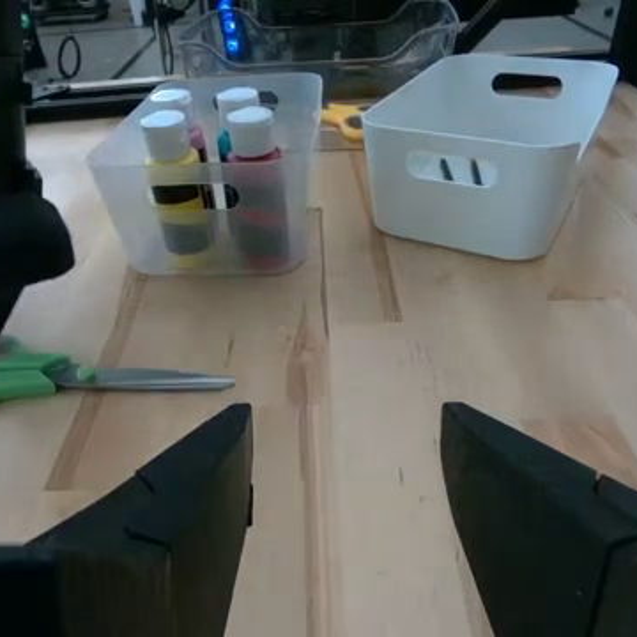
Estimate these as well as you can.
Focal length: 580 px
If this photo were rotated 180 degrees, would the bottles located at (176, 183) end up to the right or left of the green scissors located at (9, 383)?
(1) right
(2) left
(2) left
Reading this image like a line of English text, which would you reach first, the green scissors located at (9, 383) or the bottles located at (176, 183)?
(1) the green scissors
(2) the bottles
(1) the green scissors
